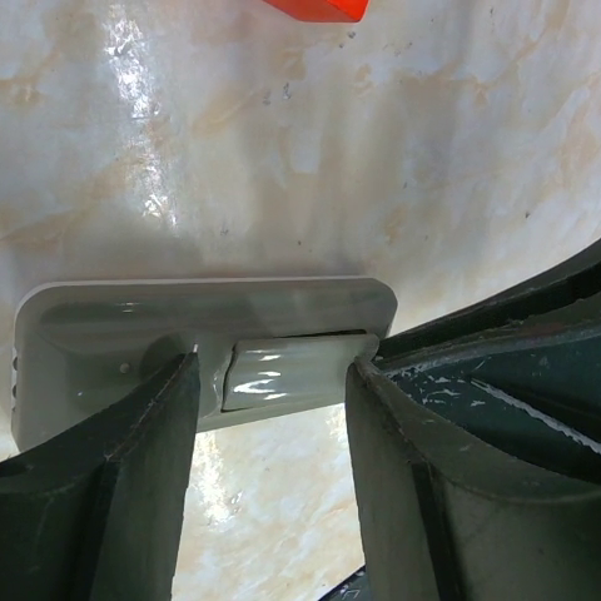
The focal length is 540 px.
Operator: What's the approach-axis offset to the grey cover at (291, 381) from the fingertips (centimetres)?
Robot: 1.0
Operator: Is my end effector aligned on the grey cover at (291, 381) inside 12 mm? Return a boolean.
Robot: false
